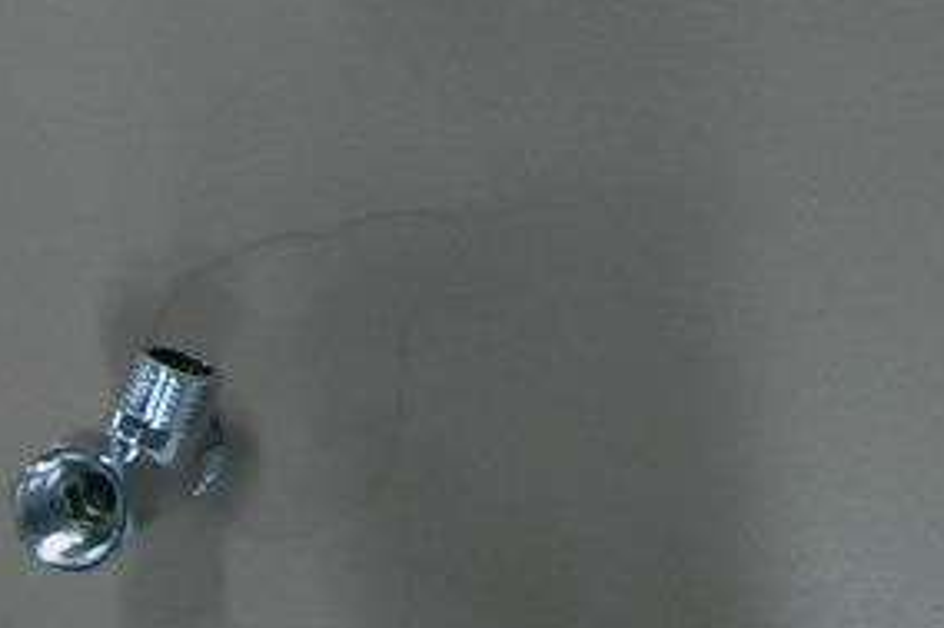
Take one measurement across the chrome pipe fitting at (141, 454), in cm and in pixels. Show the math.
Physical size: about 4.9 cm
Edges: (35, 557), (217, 382)
Apparent size = sqrt((217 - 35)^2 + (557 - 382)^2) = 252 px
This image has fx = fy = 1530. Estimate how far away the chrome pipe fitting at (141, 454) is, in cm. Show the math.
Depth = focal length * physical size / apparent size = 1530 * 4.9 / 252 = 29.8 cm
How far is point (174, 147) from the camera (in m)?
0.36
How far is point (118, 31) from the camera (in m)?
0.36
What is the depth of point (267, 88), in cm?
36.1
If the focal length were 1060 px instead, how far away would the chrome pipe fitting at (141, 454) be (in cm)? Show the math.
Depth = focal length * physical size / apparent size = 1060 * 4.9 / 252 = 20.6 cm
